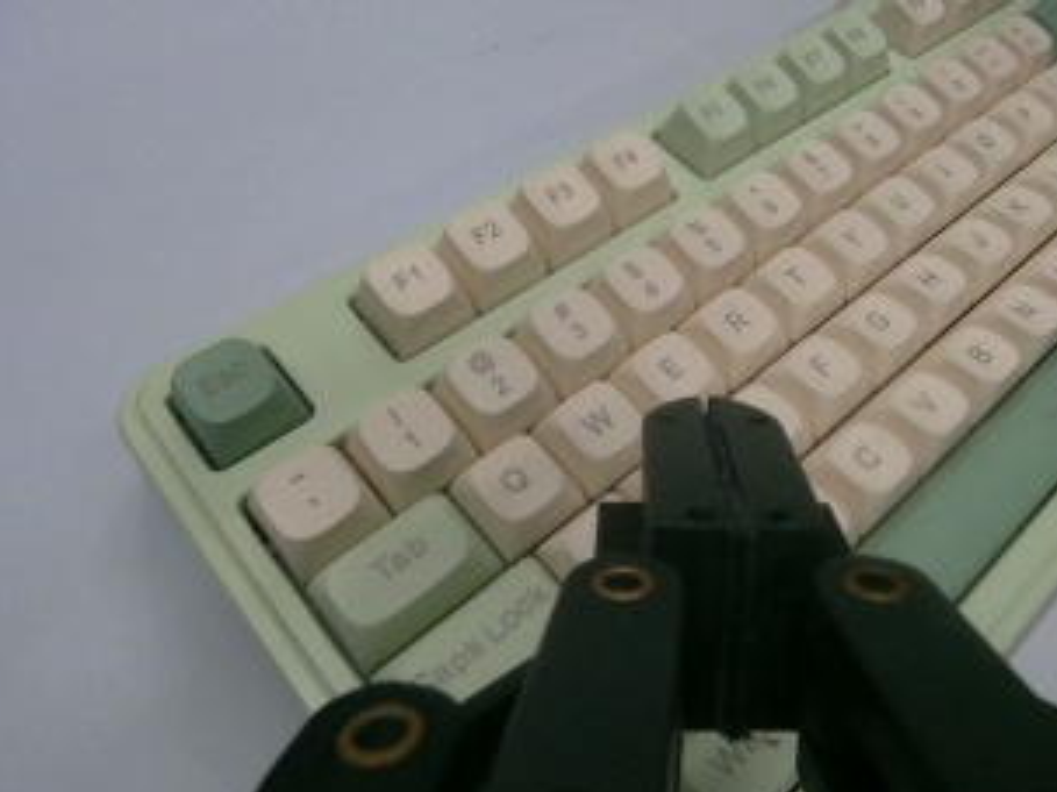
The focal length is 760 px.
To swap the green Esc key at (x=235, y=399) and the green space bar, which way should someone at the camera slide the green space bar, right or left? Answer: Left.
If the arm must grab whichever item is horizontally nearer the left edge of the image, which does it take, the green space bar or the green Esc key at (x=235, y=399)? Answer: The green Esc key.
